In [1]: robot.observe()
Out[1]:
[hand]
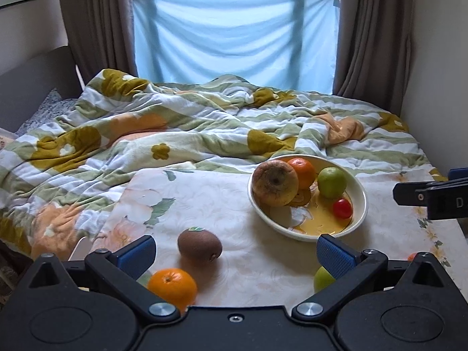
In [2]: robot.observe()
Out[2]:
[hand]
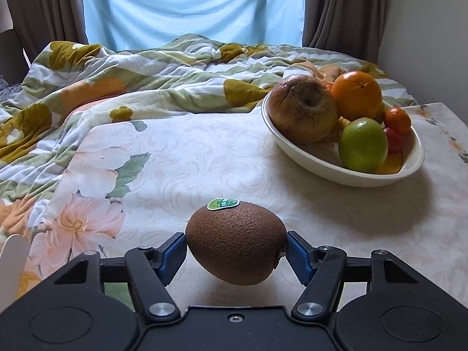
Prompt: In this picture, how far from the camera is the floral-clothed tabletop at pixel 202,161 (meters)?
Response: It's 0.254 meters away.

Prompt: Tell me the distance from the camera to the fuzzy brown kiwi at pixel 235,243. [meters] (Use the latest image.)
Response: I'd estimate 0.122 meters.

